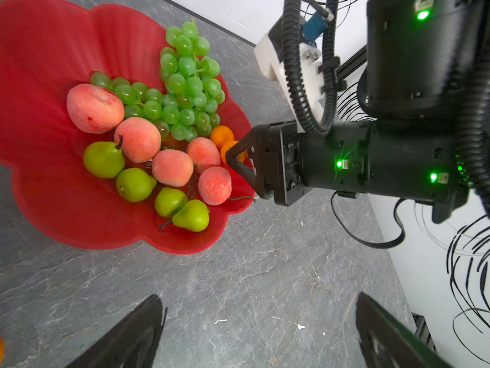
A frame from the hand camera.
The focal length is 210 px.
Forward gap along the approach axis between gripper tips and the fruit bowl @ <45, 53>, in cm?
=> Roughly 14.7 cm.
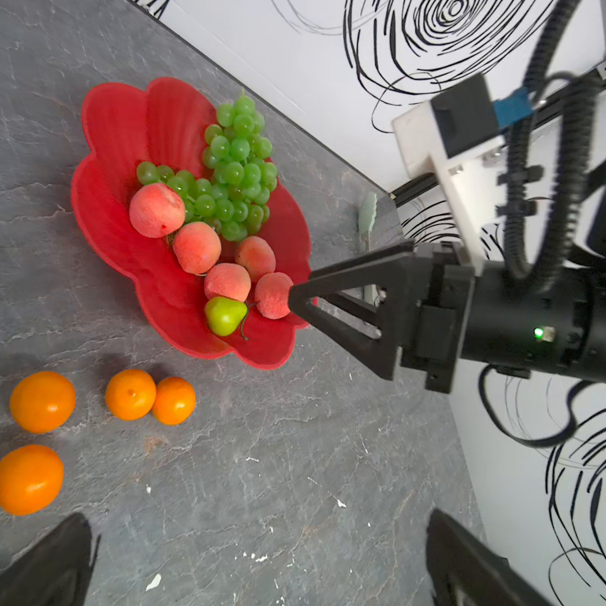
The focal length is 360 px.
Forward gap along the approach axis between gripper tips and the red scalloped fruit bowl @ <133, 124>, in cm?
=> Roughly 27.6 cm.
